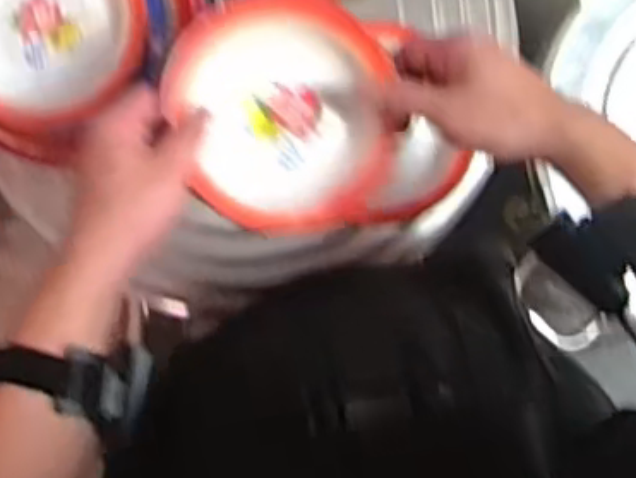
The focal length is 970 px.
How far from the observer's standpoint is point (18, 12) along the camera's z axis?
707 mm

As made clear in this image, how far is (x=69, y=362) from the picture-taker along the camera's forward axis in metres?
0.540

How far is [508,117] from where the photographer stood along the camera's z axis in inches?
22.82

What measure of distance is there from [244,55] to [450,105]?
0.453 feet

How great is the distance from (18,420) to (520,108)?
1.093ft

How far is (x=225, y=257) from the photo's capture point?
81.1 cm

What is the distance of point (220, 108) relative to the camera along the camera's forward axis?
62.4cm

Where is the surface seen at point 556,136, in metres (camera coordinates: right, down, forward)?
(0.139, -0.061, 0.569)

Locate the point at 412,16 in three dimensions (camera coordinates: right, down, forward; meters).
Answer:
(0.080, -0.189, 0.808)

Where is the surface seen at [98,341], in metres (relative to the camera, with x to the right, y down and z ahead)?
(-0.125, 0.057, 0.557)

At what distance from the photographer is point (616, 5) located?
1087 mm

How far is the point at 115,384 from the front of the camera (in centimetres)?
56.6

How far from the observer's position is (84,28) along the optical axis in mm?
707

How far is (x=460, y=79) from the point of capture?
1.964ft
